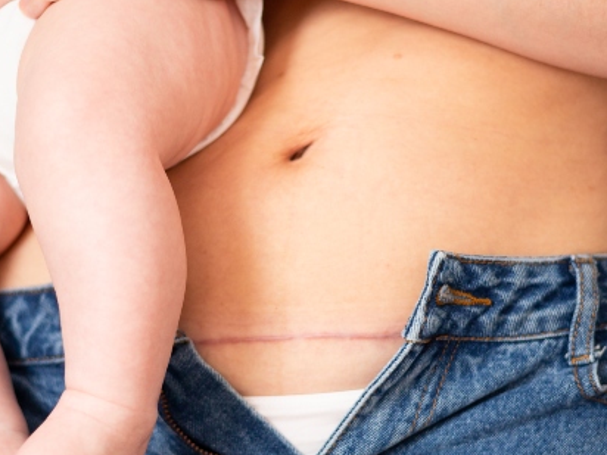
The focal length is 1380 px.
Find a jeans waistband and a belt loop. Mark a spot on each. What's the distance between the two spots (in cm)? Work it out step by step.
Jeans waistband: pixel (439, 304), depth ≈ 66.2 cm
Belt loop: pixel (584, 311), depth ≈ 67.9 cm
Difference across the image ≈ 7.4 cm
Depth difference = 67.9 - 66.2 = 1.7 cm
Straight-line distance = sqrt(difference across the image^2 + depth difference^2) = sqrt(7.4^2 + 1.7^2) = 7.6 cm
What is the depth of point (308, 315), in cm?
69.6
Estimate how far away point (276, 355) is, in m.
0.700
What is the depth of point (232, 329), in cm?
70.9
